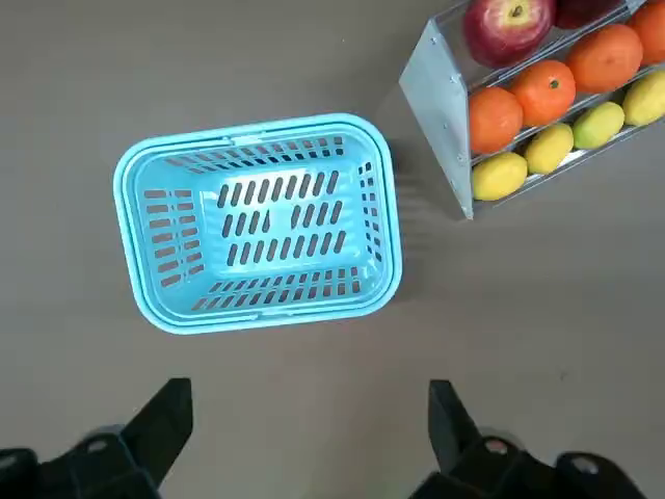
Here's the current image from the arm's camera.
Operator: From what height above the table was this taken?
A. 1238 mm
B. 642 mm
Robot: B.
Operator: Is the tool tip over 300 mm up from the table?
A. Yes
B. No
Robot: A.
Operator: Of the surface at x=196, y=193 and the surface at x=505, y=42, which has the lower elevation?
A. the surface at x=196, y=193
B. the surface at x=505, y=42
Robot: A.
